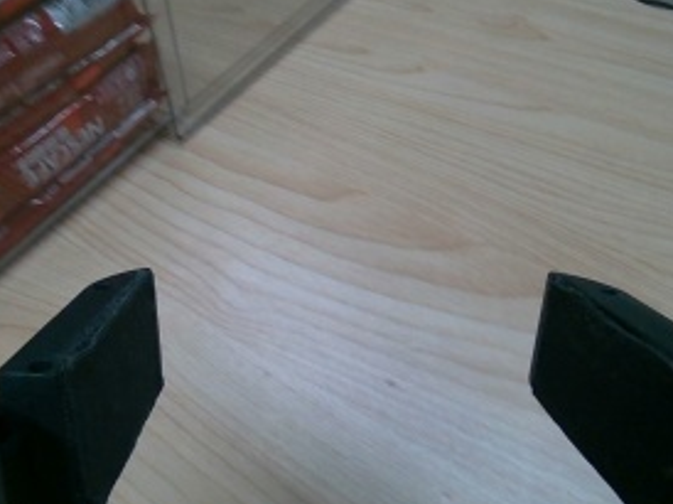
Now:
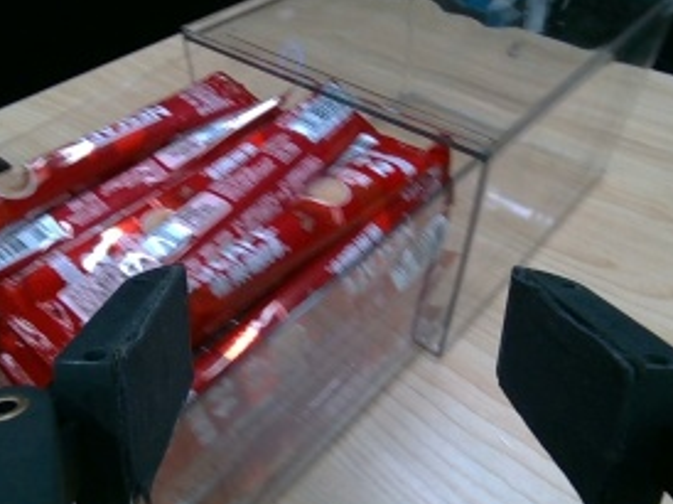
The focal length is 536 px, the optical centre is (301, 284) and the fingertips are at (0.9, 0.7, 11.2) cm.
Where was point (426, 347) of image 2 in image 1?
[165, 134]
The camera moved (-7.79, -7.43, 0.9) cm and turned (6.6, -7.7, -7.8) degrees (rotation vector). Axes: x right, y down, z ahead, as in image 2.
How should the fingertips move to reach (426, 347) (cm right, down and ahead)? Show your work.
Same point in image 1: (165, 134)
Lens distortion: small
Without the rotation = (165, 134) rotated by (-6.6, 7.7, 7.8) degrees = (258, 190)
Shift in x = 258 - 426 = -168 px
Pixels from centre = 258 - 301 = -43 px
Depth = (focal length · move right - pixels from centre · move ahead) / shift = (536 · (-7.79) - (-43) · 0.9) / (-168) = (-4175.44 - (-38.7)) / (-168) = -4136.74 / (-168) = 24.6 cm
Right of the camera = (x - centre x) · depth / focal length = (426 - 301) · 24.6 / 536 = 5.7 cm
Down from the camera = (y - centre y) · depth / focal length = (347 - 284) · 24.6 / 536 = 2.9 cm
From the fingertips = (right, down, depth) - fingertips = (5.7, 2.9, 24.6) - (0.9, 0.7, 11.2) = (4.8, 2.2, 13.4) cm
Between the fingers? no
